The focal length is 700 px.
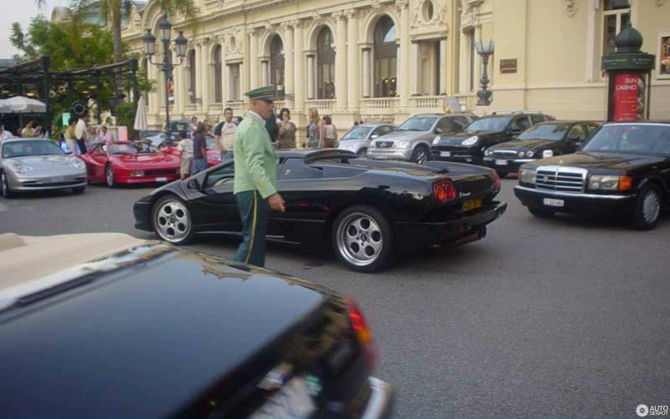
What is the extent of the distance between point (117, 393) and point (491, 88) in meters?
30.1

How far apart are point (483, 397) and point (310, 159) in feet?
15.5

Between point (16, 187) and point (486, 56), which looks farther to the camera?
point (486, 56)

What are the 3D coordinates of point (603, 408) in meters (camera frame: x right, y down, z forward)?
(1.57, 1.16, 4.10)

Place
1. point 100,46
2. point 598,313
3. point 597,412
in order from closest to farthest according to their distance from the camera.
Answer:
point 597,412 → point 598,313 → point 100,46

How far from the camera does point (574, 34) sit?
2684cm

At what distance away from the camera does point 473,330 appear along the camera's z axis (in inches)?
220

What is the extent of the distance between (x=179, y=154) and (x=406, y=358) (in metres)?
14.2

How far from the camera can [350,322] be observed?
2.95m

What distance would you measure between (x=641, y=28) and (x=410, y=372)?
24066 millimetres

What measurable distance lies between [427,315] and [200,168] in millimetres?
11224

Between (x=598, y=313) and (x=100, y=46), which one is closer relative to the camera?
(x=598, y=313)

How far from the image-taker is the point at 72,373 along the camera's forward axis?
2.05 meters

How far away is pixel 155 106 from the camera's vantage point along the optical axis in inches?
2542

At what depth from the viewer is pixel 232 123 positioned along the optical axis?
1645 centimetres

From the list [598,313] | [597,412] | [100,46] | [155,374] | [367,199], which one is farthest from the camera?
[100,46]

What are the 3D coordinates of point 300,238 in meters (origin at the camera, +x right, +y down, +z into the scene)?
(-0.40, 0.34, 8.16)

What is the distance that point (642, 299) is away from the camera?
643cm

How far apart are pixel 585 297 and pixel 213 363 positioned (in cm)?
511

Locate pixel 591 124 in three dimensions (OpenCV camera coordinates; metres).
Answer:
(6.68, -2.22, 18.28)

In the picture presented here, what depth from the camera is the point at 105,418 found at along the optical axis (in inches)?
74.9

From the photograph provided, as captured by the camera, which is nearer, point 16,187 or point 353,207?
point 353,207

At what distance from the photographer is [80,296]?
8.10ft
